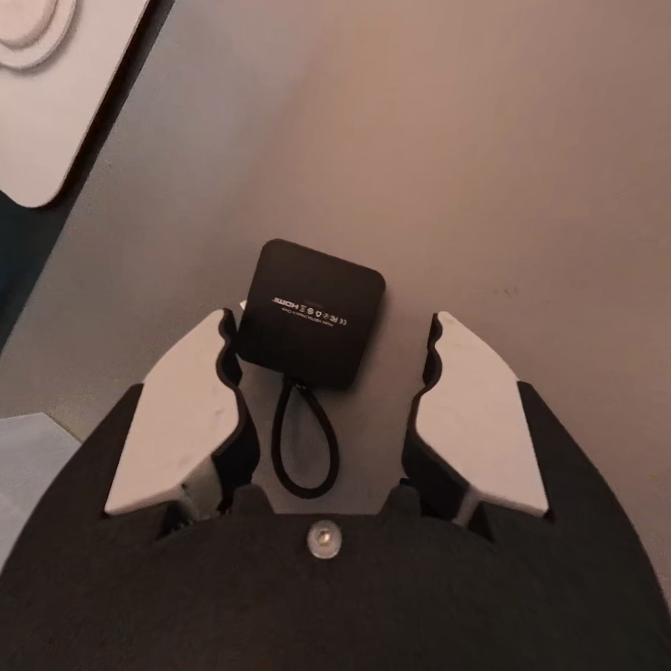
### Is it the surface at (481, 342) or the black square HDMI switch located at (310, 313) that's closer to the camera?
A: the black square HDMI switch located at (310, 313)
B: the surface at (481, 342)
B

### From where the camera is, is the surface at (243, 54) the more distant one compared to the grey table located at (480, 166)?
A: No
B: Yes
B

### Depth-wise, how much farther is the surface at (145, 124) than the surface at (632, 290)?
A: 50 millimetres
B: 23 millimetres
A

### Looking from the camera, how much further away is the surface at (442, 197) than the surface at (586, 486)?
A: 44 millimetres
B: 81 millimetres
B

### Estimate the distance between the camera and the surface at (417, 144).
A: 145 millimetres
B: 15 millimetres
C: 32 millimetres
D: 68 millimetres
A

